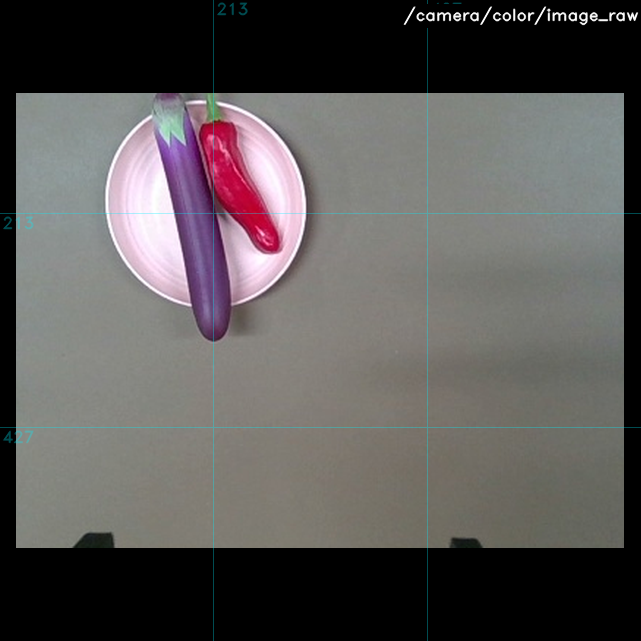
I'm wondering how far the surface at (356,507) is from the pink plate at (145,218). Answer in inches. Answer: 15.5 inches.
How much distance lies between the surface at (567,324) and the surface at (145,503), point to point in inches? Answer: 20.2 inches.
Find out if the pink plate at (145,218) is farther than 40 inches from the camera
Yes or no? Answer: No.
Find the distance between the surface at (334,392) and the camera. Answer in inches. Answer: 24.4 inches.
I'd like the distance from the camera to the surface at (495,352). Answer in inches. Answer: 23.9 inches.
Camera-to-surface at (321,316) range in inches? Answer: 23.8 inches.
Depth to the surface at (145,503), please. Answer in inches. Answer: 25.6 inches.
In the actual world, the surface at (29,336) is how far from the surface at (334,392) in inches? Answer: 13.3 inches.
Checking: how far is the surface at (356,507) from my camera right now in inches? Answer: 25.4 inches.
